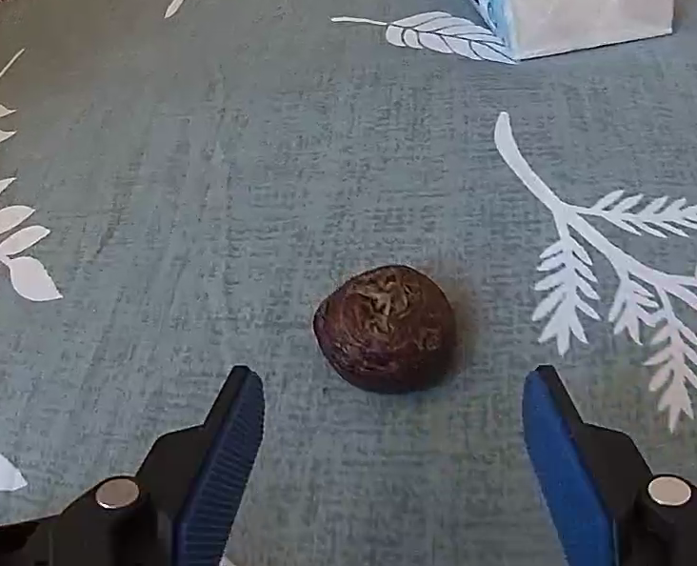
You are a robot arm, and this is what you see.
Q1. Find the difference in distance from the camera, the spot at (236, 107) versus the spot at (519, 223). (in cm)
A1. 7.2

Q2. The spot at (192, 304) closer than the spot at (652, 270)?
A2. No

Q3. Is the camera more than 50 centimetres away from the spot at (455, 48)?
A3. No

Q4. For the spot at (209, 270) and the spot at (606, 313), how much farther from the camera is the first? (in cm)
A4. 4.4

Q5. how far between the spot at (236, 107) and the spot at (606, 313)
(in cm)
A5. 18.9

